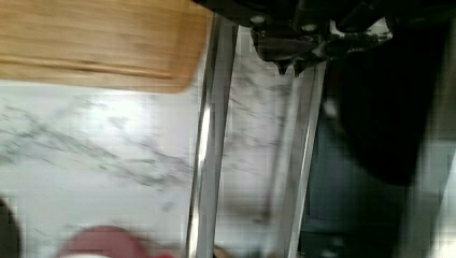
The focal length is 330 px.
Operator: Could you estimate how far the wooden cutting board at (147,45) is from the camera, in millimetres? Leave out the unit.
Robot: 327
